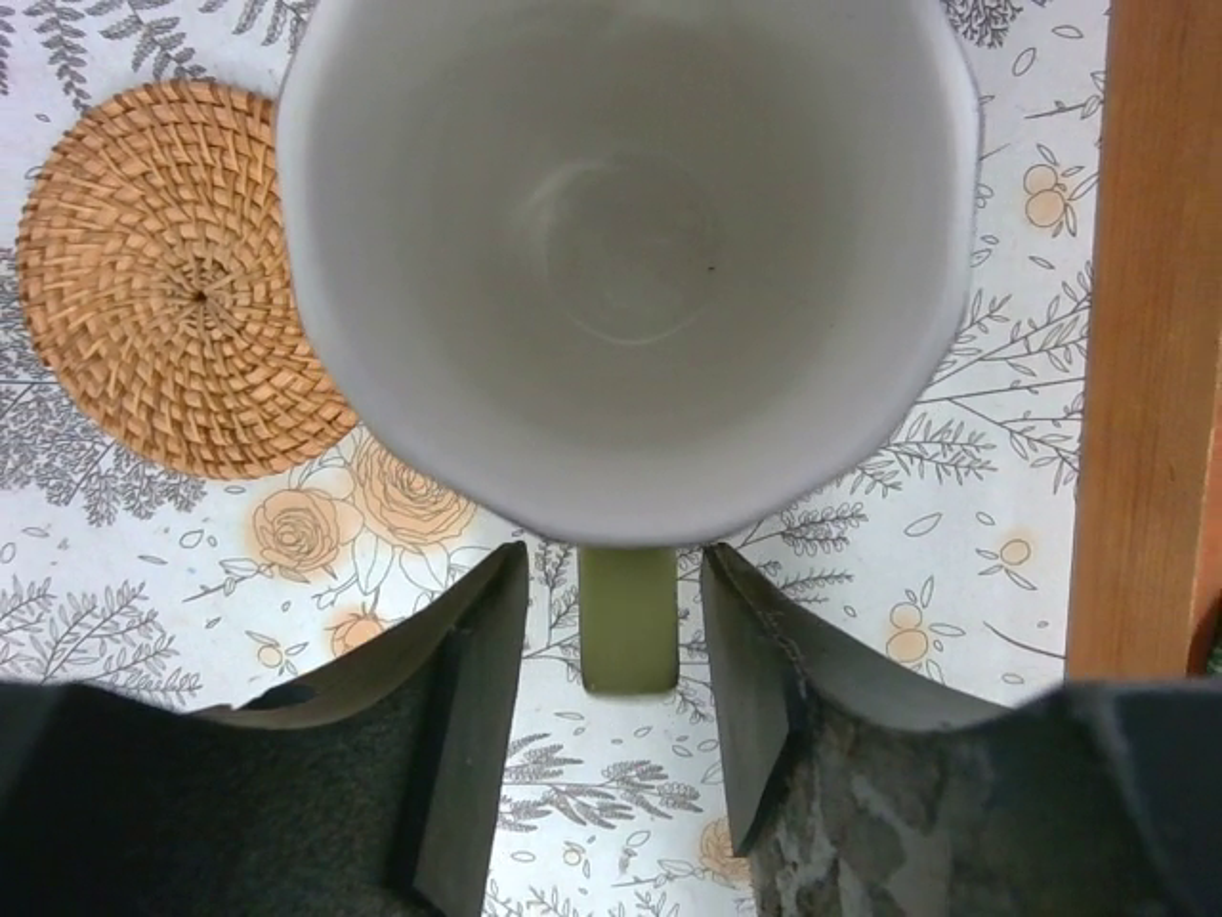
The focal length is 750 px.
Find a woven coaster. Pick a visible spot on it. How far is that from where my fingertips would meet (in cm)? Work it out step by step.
Where the fingertips would meet: at (614, 560), depth ≈ 14.9 cm
Woven coaster: at (155, 287), depth ≈ 20.4 cm
Ahead = object depth - fingertip depth = 20.4 - 14.9 = 5.5 cm
Right of the fingertips ≈ -12.7 cm
Down from the fingertips ≈ -6.8 cm
Distance = √(ahead² + right² + down²) = √(5.5² + (-12.7)² + (-6.8)²) = 15.4 cm
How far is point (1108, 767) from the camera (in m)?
0.032
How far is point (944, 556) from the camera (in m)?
0.222
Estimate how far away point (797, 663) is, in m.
0.085
